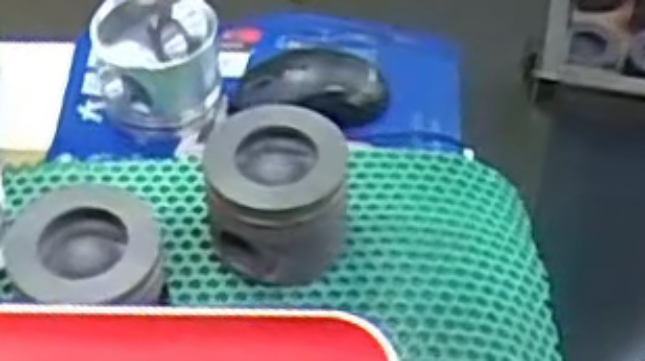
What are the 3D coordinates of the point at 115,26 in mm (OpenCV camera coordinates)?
(-153, -114, 861)

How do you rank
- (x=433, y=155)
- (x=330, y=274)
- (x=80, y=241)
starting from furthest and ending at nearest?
(x=433, y=155), (x=330, y=274), (x=80, y=241)

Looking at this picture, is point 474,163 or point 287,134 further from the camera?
point 474,163

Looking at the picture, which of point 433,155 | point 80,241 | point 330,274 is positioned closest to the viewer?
point 80,241

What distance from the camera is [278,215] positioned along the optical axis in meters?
0.714

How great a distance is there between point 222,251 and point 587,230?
0.475 metres

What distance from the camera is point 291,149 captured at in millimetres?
755

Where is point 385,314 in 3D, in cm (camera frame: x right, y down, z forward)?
(3.9, 8.4, 75.1)

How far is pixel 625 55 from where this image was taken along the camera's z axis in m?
1.728

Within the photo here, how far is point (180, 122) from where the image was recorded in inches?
34.41

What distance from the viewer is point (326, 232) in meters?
0.743

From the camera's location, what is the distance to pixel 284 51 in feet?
3.058

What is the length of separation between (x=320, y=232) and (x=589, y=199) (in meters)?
0.440

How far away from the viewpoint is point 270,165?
743 millimetres

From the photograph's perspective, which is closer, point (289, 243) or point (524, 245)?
point (289, 243)

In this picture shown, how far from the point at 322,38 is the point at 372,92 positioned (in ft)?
0.265

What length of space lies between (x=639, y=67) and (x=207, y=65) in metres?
1.041

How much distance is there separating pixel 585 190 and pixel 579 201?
0.012 meters

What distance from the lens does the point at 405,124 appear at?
0.882 metres

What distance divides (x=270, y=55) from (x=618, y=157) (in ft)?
1.164

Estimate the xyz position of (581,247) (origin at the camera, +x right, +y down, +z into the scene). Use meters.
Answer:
(0.248, 0.064, 1.143)

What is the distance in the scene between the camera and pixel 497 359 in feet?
2.442

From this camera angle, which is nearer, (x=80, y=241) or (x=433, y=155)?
(x=80, y=241)
